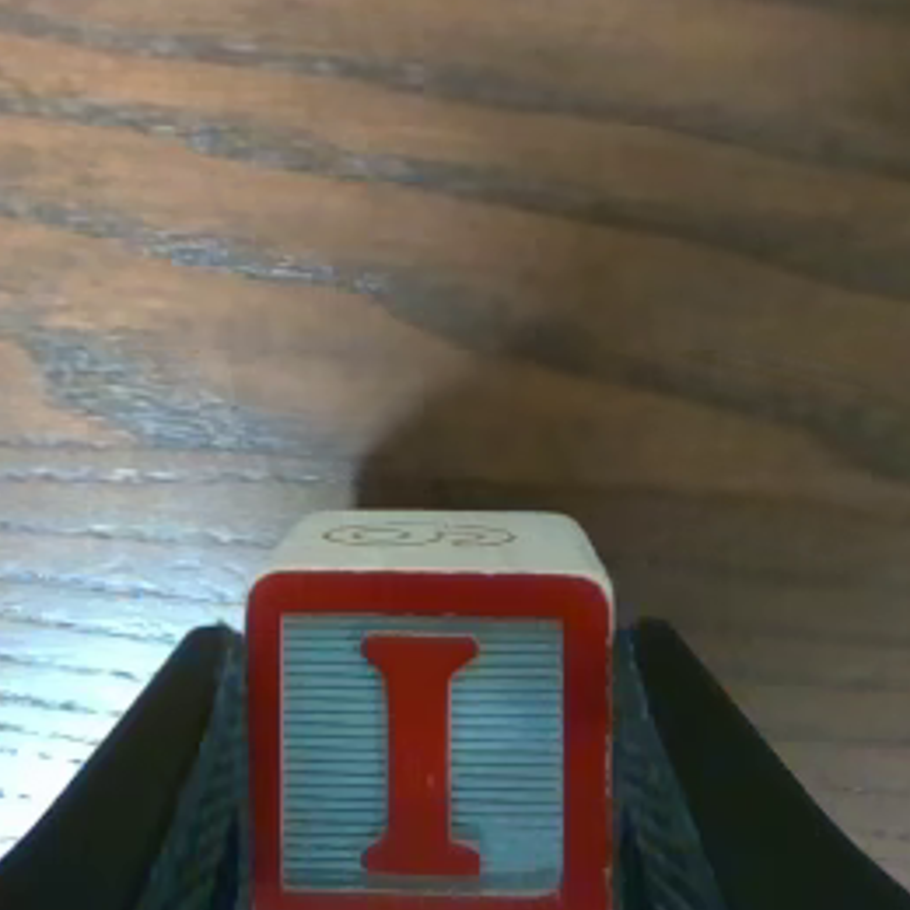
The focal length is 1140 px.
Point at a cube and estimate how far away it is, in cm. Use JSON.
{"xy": [428, 617], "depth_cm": 7.9}
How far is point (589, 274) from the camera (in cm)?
13.1
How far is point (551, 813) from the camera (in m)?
0.078
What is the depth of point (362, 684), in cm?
7.9
